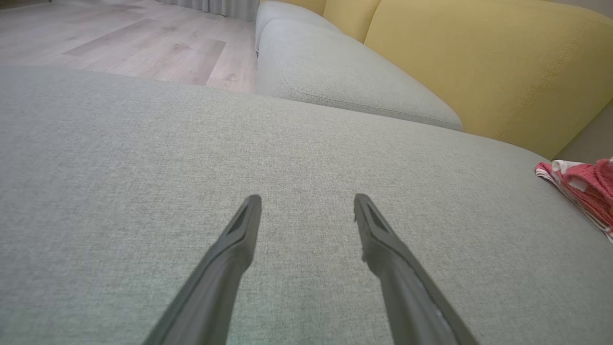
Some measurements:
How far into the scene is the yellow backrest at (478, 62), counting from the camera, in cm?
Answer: about 67.8 centimetres
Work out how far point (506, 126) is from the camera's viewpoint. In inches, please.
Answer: about 24.2 inches
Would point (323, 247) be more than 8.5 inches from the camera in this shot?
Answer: no
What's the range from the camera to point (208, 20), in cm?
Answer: about 245.6 centimetres
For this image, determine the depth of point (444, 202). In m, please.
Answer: about 0.224 metres
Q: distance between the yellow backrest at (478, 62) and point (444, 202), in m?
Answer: about 0.704 metres
